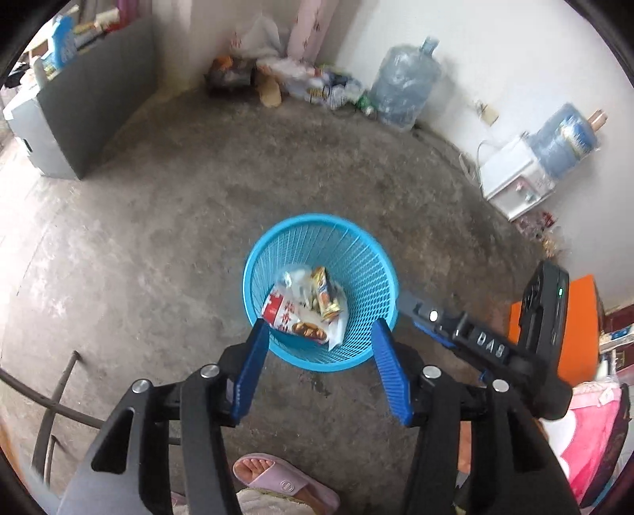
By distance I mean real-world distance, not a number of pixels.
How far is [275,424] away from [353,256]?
15.84 inches

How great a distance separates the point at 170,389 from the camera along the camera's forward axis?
0.227ft

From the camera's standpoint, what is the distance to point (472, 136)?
3.211 feet

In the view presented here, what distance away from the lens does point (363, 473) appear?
450 millimetres

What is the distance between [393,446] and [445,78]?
1.470 metres

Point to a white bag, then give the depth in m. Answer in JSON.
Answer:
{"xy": [293, 317], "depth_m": 0.462}

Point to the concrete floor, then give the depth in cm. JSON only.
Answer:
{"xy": [159, 222], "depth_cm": 52.7}

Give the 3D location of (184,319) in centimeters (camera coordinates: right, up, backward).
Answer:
(-29.5, -11.7, -47.7)

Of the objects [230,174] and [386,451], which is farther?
[230,174]

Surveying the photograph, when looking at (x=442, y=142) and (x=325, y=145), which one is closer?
(x=325, y=145)

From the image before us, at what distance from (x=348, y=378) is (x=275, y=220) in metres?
0.435

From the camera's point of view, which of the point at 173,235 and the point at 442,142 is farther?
the point at 442,142

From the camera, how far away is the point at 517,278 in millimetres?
875

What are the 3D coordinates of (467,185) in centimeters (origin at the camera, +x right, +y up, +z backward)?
(72.8, 39.4, -96.8)

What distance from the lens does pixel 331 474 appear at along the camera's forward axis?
435 millimetres

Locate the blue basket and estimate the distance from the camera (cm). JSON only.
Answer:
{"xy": [254, 277], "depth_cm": 36.7}

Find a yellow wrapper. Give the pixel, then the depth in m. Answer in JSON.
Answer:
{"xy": [326, 293], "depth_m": 0.469}

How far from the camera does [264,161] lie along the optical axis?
676 mm

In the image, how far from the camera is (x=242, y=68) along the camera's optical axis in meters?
0.654

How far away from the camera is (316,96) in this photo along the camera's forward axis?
2.677 feet

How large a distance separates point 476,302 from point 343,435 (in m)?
0.631
